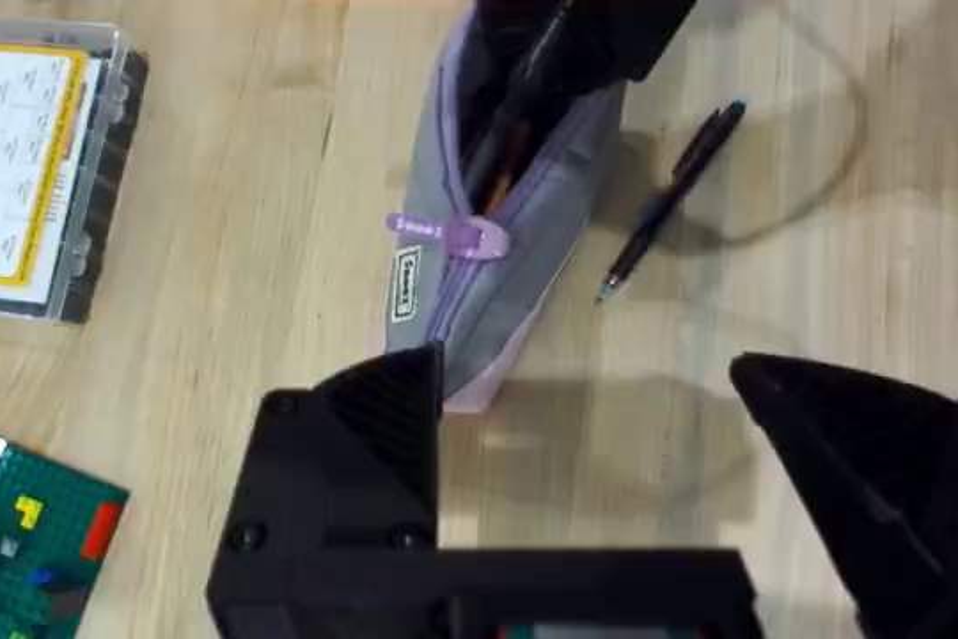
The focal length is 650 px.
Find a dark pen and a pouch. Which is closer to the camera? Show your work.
Dark pen: at (722, 123), depth: about 38.0 cm
Pouch: at (478, 265), depth: about 29.6 cm
Depths: 29.6 < 38.0
Answer: pouch
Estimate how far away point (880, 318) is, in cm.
35.7
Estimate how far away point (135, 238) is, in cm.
42.9
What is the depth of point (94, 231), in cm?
41.9
